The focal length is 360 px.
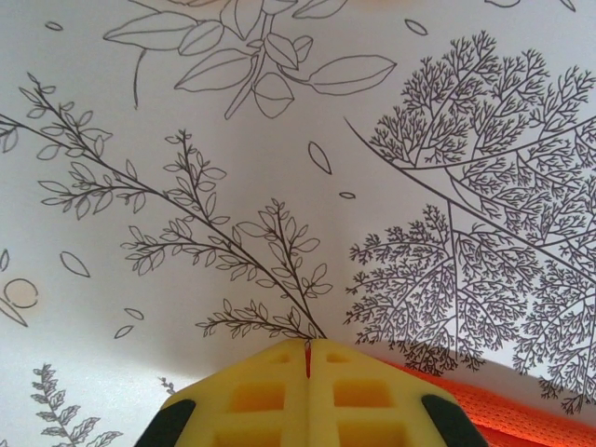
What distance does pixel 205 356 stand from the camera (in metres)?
0.092

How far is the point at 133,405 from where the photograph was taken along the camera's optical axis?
0.093 meters

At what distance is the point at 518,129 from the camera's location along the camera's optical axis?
9.1 cm

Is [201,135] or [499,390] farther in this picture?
[499,390]

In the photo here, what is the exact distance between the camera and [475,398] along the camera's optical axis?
10.1 cm

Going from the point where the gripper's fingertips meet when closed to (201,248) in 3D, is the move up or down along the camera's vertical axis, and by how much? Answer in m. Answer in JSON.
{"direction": "up", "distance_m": 0.029}

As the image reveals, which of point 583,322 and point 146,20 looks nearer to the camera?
point 146,20

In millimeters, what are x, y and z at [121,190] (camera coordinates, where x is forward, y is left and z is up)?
(83, 41, 8)

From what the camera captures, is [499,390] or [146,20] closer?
[146,20]

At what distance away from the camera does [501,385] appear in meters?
0.104

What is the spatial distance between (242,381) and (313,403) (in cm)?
1.6

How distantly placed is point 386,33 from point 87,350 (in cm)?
10.5

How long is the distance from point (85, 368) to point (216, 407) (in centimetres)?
4.8

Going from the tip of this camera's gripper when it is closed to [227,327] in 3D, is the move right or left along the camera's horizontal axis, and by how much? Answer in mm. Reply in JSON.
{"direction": "left", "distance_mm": 20}

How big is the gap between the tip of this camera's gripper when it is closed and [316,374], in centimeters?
2.2

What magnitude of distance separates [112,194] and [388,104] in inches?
2.68

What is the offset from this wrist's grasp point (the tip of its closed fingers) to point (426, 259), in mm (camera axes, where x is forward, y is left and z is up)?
(0, -31, 25)

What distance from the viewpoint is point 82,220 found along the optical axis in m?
0.083

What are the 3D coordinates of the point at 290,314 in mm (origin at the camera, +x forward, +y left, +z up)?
(93, 3, -23)

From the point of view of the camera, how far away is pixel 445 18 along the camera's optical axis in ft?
0.276

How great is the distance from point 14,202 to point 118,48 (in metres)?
0.042

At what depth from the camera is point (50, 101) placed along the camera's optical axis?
0.257ft

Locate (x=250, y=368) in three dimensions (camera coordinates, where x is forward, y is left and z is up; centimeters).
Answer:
(7.5, 1.0, -3.0)

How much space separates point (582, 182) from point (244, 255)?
0.091 metres

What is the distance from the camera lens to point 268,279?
9.1cm
